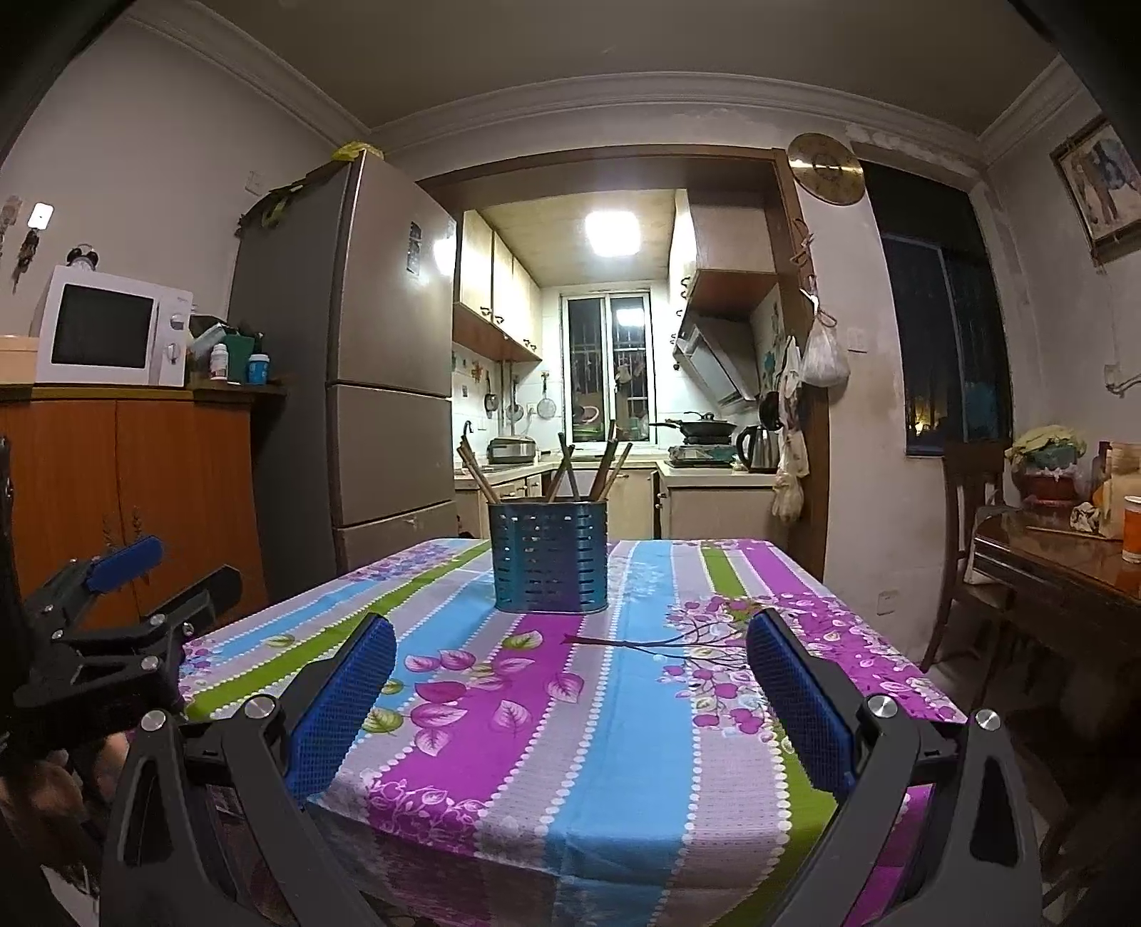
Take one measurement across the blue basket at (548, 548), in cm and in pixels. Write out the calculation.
Actual size ≈ 14.1 cm
Edge pixels: (492, 558), (606, 557)
Size in pixels = √((606 - 492)² + (558 - 557)²) = 114 px
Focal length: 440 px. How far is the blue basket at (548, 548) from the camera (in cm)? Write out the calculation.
Depth = focal length · actual size / size in pixels = 440 · 14.1 / 114 = 54.4 cm
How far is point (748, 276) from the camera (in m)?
1.64
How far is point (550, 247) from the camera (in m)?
2.80
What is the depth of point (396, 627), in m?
0.48
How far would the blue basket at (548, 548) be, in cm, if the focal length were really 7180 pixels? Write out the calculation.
Depth = focal length · actual size / size in pixels = 7180 · 14.1 / 114 = 888.1 cm
